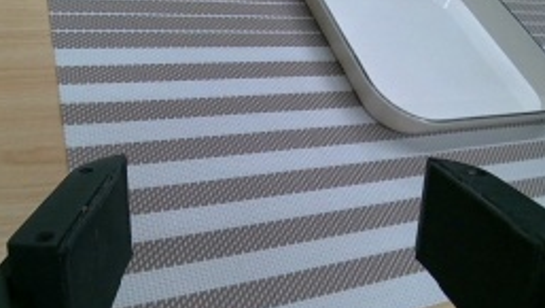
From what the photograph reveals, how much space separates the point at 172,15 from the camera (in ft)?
0.803

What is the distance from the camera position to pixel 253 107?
0.225 metres

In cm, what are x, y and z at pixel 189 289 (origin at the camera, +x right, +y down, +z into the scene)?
(-3.0, 4.9, 16.4)

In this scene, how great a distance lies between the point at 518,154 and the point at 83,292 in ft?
0.873

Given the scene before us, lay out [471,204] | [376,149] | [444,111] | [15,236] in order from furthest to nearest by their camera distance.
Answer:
[444,111] → [376,149] → [471,204] → [15,236]

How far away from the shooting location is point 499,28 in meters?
0.332

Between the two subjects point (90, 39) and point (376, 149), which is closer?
point (90, 39)

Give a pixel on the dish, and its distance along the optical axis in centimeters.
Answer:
[431, 35], 31.6 centimeters

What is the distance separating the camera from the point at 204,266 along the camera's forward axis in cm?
17.1

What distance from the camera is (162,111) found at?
0.205 m

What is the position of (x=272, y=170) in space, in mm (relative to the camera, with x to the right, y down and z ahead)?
(0, 8, 207)

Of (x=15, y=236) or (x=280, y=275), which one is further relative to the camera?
(x=280, y=275)

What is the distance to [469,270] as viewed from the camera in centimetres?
8.6

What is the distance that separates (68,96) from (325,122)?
0.402 feet

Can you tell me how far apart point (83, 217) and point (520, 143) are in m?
0.273

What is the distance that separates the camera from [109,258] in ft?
0.269

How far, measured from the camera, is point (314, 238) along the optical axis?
0.195m

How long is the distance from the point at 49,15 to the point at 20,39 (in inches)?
0.84
